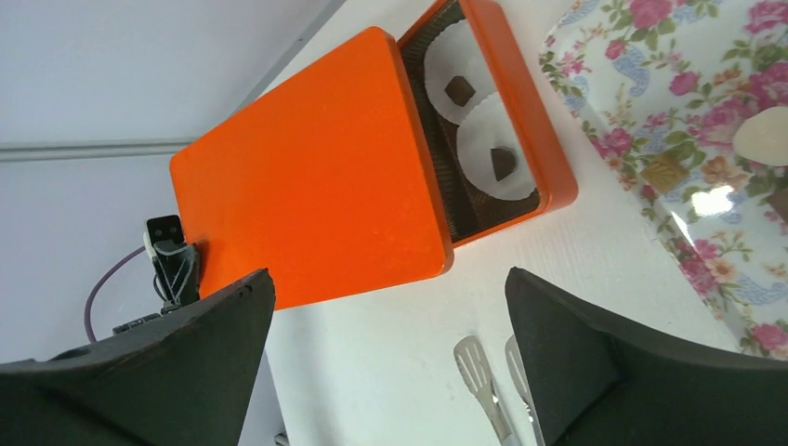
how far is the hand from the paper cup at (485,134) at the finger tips About 10.1 inches.
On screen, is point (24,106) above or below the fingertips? Above.
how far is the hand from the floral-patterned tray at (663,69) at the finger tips About 10.2 inches.
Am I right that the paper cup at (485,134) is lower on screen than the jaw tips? No.
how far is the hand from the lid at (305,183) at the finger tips About 8.5 inches.
